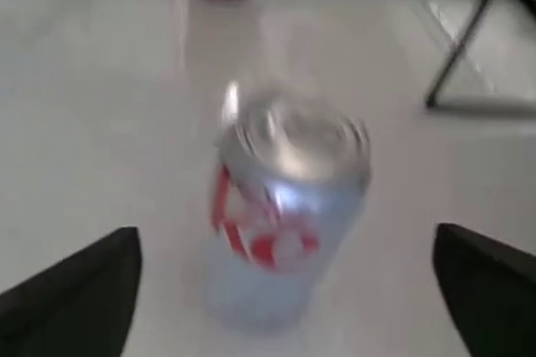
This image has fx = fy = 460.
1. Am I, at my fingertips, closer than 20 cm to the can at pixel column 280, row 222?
yes
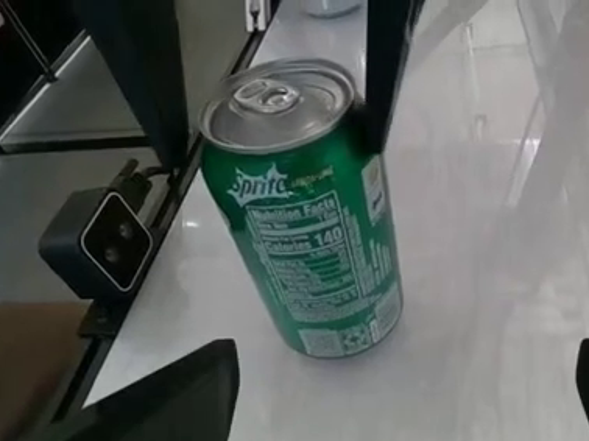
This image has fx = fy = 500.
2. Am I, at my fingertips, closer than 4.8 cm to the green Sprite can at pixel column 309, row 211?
no
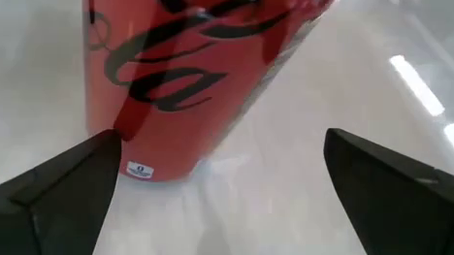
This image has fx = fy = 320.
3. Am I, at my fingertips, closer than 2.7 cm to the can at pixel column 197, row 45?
no
